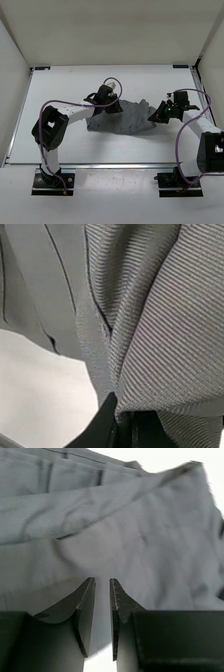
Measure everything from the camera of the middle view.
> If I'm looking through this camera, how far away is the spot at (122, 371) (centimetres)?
Around 11.9 centimetres.
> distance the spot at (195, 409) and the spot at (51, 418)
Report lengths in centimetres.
Around 32.2 centimetres.
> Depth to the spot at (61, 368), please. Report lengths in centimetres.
Around 36.1 centimetres.
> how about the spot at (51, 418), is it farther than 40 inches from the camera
Nope.
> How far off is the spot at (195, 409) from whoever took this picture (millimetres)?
Around 115 millimetres.
